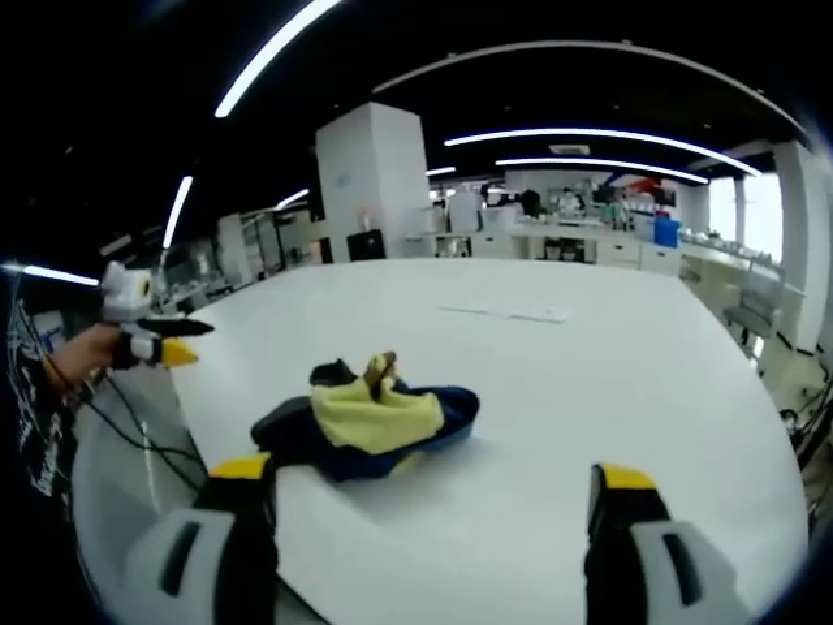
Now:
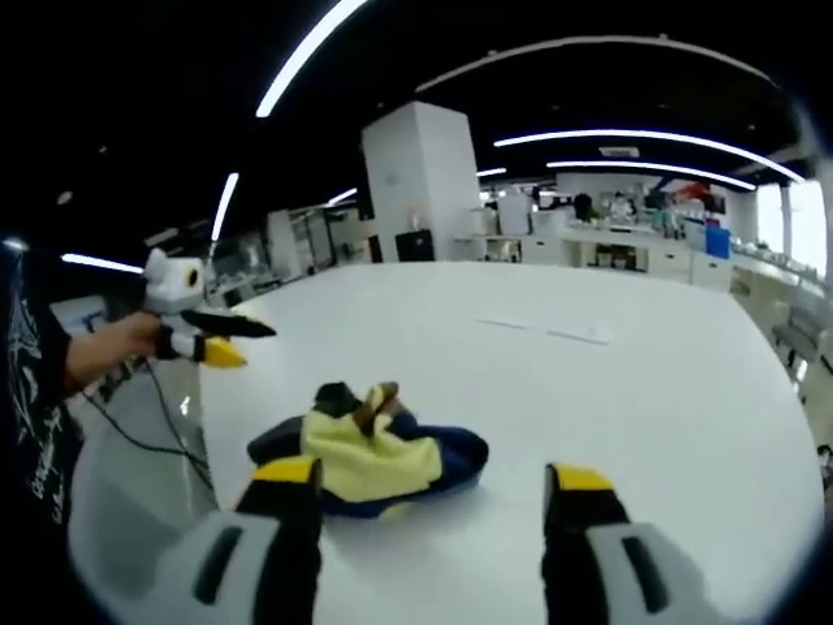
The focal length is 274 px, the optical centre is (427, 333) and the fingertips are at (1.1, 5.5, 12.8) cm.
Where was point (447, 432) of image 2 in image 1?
[441, 390]
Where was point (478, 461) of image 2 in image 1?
[470, 414]
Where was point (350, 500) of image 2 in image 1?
[373, 452]
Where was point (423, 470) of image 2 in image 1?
[432, 419]
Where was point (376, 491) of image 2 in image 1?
[394, 441]
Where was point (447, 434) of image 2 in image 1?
[440, 392]
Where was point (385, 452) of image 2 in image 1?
[399, 405]
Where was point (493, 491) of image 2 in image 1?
[485, 440]
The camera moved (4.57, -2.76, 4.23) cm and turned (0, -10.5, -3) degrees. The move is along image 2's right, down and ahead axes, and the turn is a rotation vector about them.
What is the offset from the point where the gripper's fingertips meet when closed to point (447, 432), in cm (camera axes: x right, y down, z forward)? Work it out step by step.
In image 1: (441, 390)
Lens distortion: small
Corrected for the turn = (441, 390) rotated by (0, 10.5, 3) degrees = (489, 393)
Disparity in x = 489 - 447 = 42 px
Pixels from centre = 489 - 427 = 62 px
Depth = (focal length · move right - pixels from centre · move ahead) / disparity = (274 · 4.57 - 62 · 4.23) / 42 = (1252.18 - 262.26) / 42 = 989.92 / 42 = 23.6 cm
Right of the camera ≈ 1.8 cm
Down from the camera ≈ 8.9 cm
Offset = (right, down, depth) - fingertips = (1.8, 8.9, 23.6) - (1.1, 5.5, 12.8) = (0.7, 3.4, 10.8) cm
Between the fingers? no
